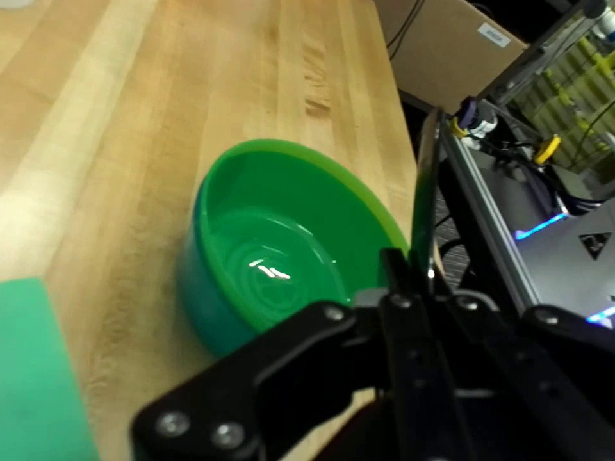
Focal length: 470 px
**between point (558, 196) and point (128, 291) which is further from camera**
point (558, 196)

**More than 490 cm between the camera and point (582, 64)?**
no

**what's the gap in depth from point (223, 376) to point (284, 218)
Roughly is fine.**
18 cm

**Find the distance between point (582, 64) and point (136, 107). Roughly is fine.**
389 cm

